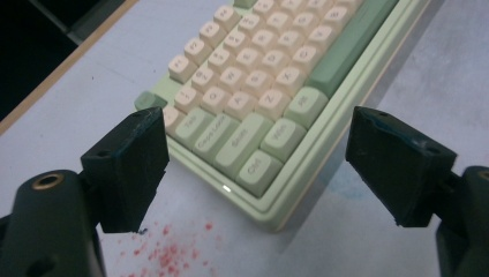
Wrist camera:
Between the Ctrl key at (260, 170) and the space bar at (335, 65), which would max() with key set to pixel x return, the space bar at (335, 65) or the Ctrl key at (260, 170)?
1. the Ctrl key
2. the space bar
2
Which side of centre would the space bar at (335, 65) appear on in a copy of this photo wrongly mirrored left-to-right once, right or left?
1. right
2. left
2
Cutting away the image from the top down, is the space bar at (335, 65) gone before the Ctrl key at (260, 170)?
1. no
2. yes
2
